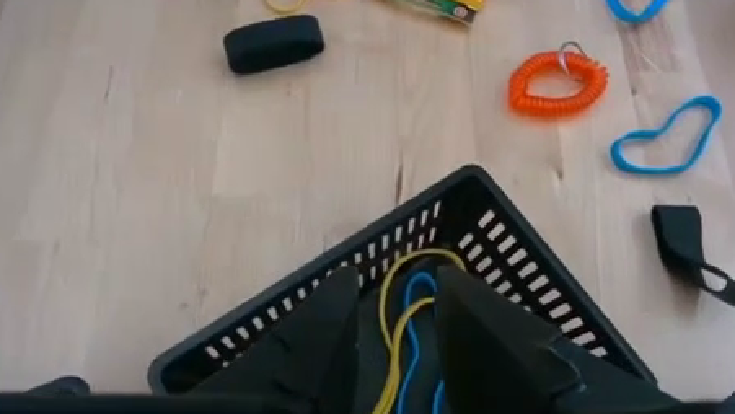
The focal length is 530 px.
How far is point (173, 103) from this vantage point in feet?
0.947

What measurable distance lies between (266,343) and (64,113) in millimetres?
269

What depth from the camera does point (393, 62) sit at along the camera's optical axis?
0.309 metres

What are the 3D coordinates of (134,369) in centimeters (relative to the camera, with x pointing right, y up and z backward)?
(-10.7, -7.4, -23.6)

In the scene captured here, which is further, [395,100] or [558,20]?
[558,20]

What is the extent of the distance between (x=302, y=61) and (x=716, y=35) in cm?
25.9

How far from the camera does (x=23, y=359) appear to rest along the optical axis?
23.4 cm

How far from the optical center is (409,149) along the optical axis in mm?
289

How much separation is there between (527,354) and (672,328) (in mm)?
235

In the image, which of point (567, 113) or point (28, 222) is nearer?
point (28, 222)

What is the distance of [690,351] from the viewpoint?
10.20 inches

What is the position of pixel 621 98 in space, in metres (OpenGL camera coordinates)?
(0.147, 0.063, -0.311)

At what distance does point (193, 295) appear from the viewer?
251 mm

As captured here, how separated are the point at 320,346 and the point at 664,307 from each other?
0.250 m

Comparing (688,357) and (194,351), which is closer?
(194,351)

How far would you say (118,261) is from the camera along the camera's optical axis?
25.4cm

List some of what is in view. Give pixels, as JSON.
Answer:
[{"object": "mesh tray", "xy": [504, 253]}]

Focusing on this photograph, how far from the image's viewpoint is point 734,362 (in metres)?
0.259
